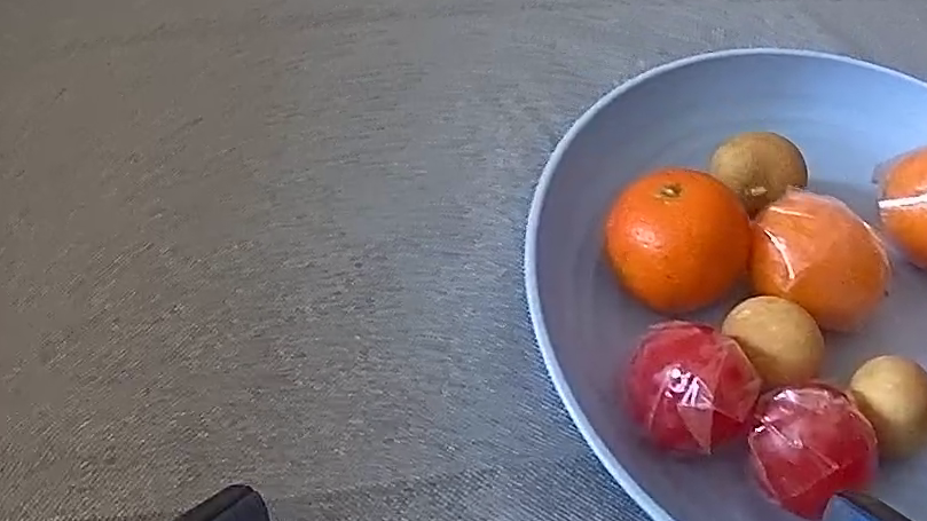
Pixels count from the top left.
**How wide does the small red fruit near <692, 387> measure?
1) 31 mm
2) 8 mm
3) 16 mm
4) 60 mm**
1)

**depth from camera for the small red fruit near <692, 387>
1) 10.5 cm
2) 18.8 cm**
2)

